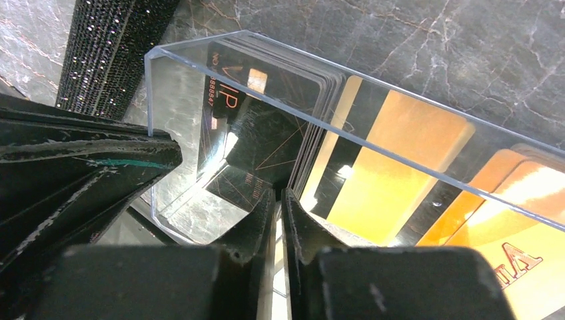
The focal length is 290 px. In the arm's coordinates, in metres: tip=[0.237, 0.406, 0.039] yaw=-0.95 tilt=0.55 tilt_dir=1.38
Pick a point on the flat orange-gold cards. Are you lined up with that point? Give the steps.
Flat orange-gold cards: at (400, 167)
Where the gripper would land: (299, 166)
Error right in the picture ≈ 0.055 m
Error up in the picture ≈ 0.016 m
Picture right, in the arm's axes = (cos(yaw), sin(yaw)) = (cos(-0.95), sin(-0.95)) = (0.582, -0.813)
Picture up, in the arm's axes = (-sin(yaw), cos(yaw)) = (0.813, 0.582)
Move = error right × picture right + error up × picture up = 0.055 × (0.582, -0.813) + 0.016 × (0.813, 0.582) = (0.045, -0.035) m
New position = tip + move = (0.237, 0.406) + (0.045, -0.035) = (0.282, 0.371) m
Distance to move = √(0.045² + (-0.035)²) = 0.057 m
Lined up (within 0.02 m)? 0.057 ≥ 0.02, so no
